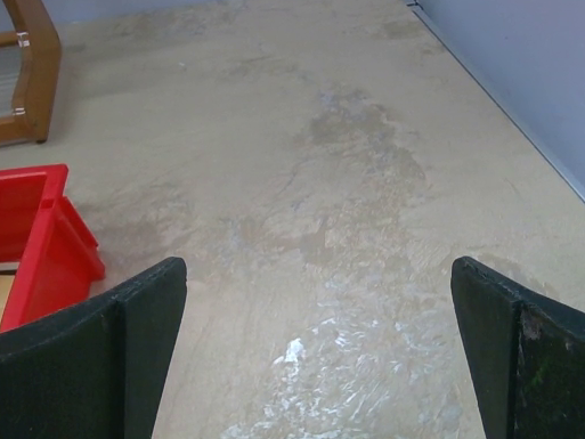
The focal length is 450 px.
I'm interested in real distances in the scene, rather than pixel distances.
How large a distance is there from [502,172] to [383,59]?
0.637 ft

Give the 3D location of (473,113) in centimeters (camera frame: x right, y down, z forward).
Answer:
(17.3, -10.1, 41.5)

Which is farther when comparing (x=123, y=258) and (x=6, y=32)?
(x=6, y=32)

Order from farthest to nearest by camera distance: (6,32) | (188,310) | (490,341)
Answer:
(6,32) > (188,310) > (490,341)

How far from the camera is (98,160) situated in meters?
0.404

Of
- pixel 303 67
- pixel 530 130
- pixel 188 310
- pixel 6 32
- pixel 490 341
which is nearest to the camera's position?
pixel 490 341

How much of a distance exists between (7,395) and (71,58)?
54.3 cm

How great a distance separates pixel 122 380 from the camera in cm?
10.5

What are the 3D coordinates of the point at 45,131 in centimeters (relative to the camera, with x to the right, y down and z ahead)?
(-22.7, -8.1, 42.3)

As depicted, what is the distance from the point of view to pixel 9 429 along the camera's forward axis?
69 millimetres

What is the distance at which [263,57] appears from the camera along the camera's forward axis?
1.631 feet

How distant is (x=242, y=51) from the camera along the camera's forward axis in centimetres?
50.7

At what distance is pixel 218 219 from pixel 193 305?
74 mm

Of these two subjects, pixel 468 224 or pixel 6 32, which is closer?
pixel 468 224

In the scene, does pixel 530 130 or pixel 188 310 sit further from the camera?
pixel 530 130

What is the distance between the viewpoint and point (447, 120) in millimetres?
411

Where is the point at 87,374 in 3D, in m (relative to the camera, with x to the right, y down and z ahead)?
(-0.040, 0.031, 0.090)

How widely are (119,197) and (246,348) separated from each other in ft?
0.573

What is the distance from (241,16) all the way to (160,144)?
246mm

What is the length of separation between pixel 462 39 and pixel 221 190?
0.370 m

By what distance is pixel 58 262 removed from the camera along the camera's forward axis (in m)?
0.268

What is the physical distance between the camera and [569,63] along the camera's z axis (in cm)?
37.4

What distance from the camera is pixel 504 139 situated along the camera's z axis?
390 mm
